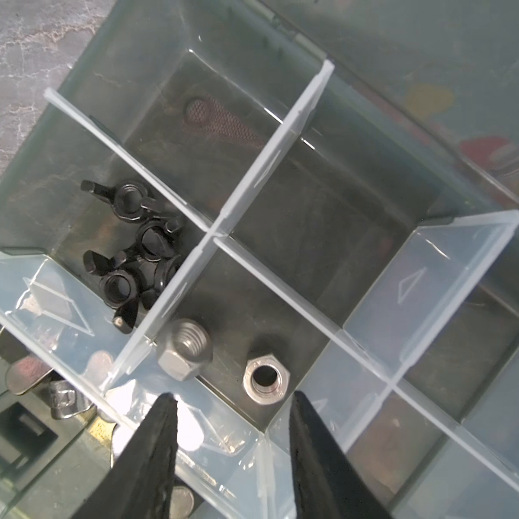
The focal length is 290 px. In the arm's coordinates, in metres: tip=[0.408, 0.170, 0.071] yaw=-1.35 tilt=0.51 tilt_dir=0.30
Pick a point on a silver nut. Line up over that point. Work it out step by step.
Silver nut: at (264, 375)
Spot straight below the gripper: (240, 361)
Offset right in the image ≈ 0.012 m
Offset up in the image ≈ -0.006 m
Image right, in the arm's axes = (cos(yaw), sin(yaw)) = (cos(-1.35), sin(-1.35)) = (0.219, -0.976)
Image up, in the arm's axes = (-sin(yaw), cos(yaw)) = (0.976, 0.219)
Move = offset right × image right + offset up × image up = 0.012 × (0.219, -0.976) + (-0.006) × (0.976, 0.219) = (-0.003, -0.013) m
Goal = tip + move = (0.408, 0.170) + (-0.003, -0.013) = (0.405, 0.157) m
Length of the move = √((-0.003)² + (-0.013)²) = 0.013 m
Already lined up (within 0.02 m)? 0.013 < 0.02, so yes
